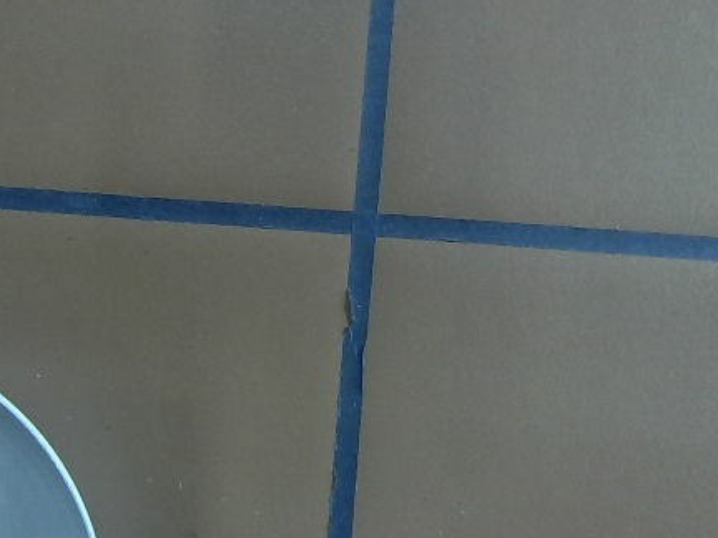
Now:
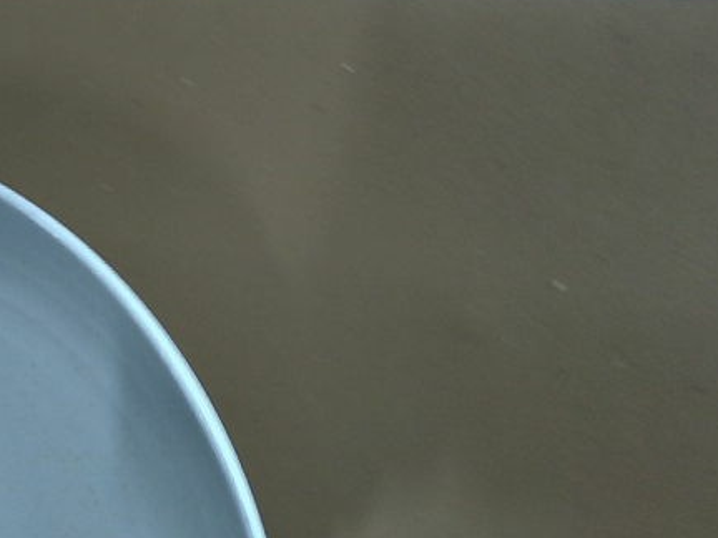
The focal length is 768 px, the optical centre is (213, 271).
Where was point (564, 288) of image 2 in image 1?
[40, 377]
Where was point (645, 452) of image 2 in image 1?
[84, 466]
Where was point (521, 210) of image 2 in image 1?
[16, 333]
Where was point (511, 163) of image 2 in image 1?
[10, 306]
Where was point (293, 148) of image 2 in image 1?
out of view
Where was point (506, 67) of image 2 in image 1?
[5, 251]
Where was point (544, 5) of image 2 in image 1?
[24, 216]
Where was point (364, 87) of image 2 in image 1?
out of view
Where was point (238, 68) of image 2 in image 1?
out of view
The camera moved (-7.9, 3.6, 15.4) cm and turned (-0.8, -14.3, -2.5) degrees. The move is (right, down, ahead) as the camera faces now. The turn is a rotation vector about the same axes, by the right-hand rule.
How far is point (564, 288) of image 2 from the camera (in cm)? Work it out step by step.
Match in image 1: (40, 377)
Lens distortion: small
With the camera's turn undone = (40, 377) rotated by (0.8, 14.3, 2.5) degrees = (231, 360)
Disparity in x = 231 - 564 = -333 px
Pixels from centre = 231 - 213 = 18 px
Depth = (focal length * move right - pixels from centre * move ahead) / disparity = (768 * (-7.9) - 18 * 15.4) / (-333) = (-6067.2 - 277.2) / (-333) = -6344.4 / (-333) = 19.1 cm
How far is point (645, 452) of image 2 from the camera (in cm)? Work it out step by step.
Match in image 1: (84, 466)
Lens distortion: small
With the camera's turn undone = (84, 466) rotated by (0.8, 14.3, 2.5) degrees = (269, 451)
Disparity in x = 269 - 645 = -376 px
Pixels from centre = 269 - 213 = 56 px
Depth = (focal length * move right - pixels from centre * move ahead) / disparity = (768 * (-7.9) - 56 * 15.4) / (-376) = (-6067.2 - 862.4) / (-376) = -6929.6 / (-376) = 18.4 cm
